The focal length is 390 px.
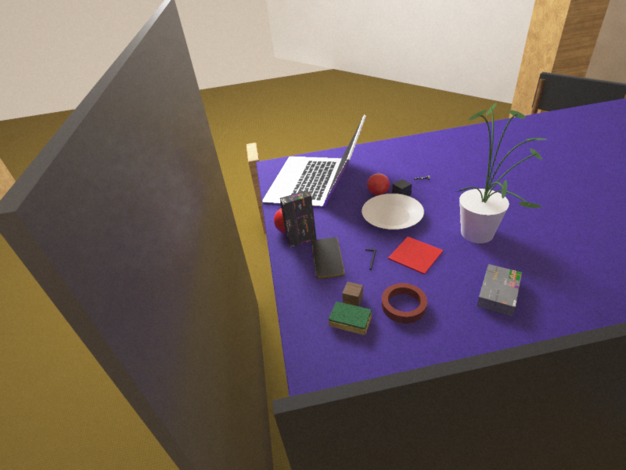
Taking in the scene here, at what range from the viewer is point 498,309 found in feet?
2.948

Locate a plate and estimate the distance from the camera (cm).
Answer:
(393, 211), 124.0 cm

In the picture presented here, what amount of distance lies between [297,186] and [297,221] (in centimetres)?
31.5

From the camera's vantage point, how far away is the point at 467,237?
1.101 meters

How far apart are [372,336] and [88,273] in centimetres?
64.5

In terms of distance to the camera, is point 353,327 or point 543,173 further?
point 543,173

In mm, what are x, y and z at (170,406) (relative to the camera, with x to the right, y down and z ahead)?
(-192, 231, 530)

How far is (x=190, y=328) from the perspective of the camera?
70.2 cm

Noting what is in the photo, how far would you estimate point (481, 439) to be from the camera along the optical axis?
27.85 inches

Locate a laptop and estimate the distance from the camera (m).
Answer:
(311, 175), 1.441 m

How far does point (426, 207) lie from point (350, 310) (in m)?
0.497

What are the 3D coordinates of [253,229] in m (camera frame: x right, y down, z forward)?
(-0.394, -0.034, 2.630)

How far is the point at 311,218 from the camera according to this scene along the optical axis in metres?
1.123

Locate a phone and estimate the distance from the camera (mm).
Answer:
(327, 258), 1090 mm

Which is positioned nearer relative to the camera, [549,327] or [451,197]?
[549,327]

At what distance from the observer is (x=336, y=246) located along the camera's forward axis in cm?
112.8

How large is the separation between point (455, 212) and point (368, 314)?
0.502m

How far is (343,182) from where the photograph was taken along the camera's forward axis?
4.627 ft

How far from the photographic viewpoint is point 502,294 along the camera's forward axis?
0.903 m

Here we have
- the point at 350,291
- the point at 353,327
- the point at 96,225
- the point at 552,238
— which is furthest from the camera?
the point at 552,238
